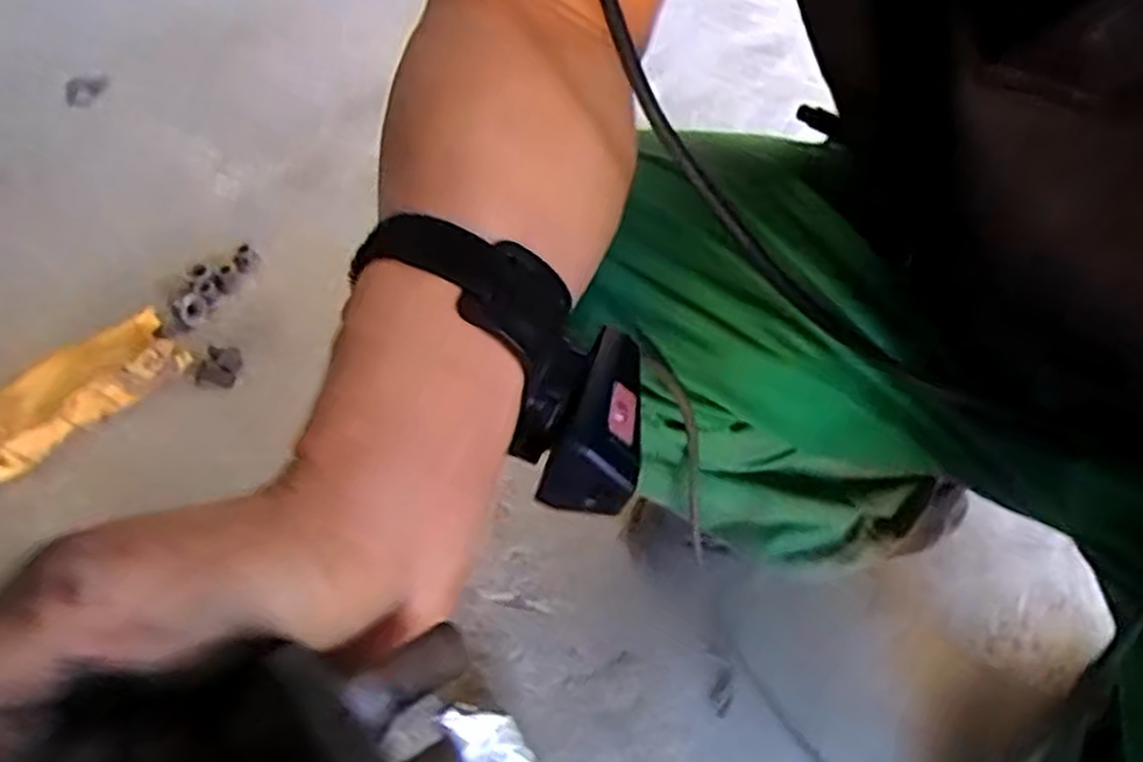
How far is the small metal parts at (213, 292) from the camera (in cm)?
77.7
